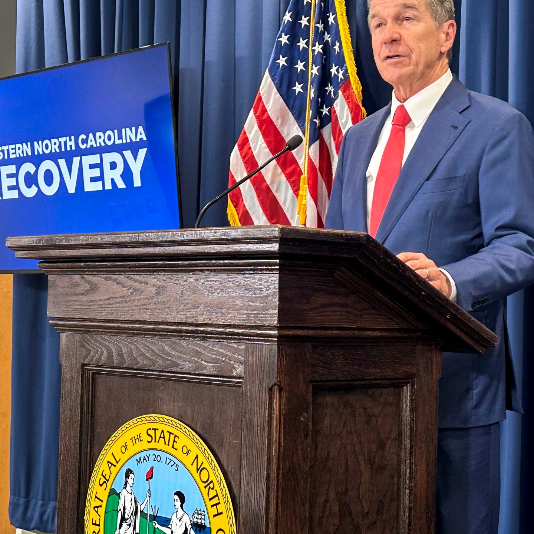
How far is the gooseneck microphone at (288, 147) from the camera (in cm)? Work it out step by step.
Opposite edges: (194, 223), (301, 137)
Physical span across the line of sight ~ 28.6 cm
Span in pixels = sqrt((301 - 194)**2 + (223 - 137)**2) = 137 px
Focal length ~ 810 px
Depth = focal length * physical span / span in pixels = 810 * 28.6 / 137 = 169.1 cm
